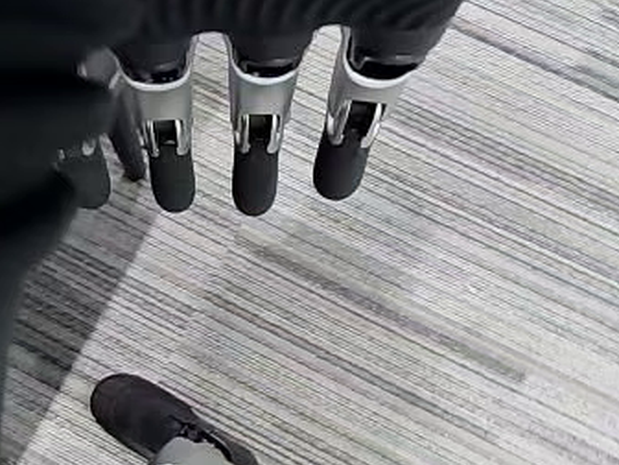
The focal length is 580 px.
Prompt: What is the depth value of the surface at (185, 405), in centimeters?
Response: Roughly 54.2 cm.

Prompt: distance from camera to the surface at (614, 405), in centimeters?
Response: 62.1 cm, roughly.

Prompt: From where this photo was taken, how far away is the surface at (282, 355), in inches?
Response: It's roughly 23.1 in from the lens.

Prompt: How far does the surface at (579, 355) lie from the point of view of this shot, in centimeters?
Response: 63.1 cm.

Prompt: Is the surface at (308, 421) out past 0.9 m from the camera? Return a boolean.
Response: False

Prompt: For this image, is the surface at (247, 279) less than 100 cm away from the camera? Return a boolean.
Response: True

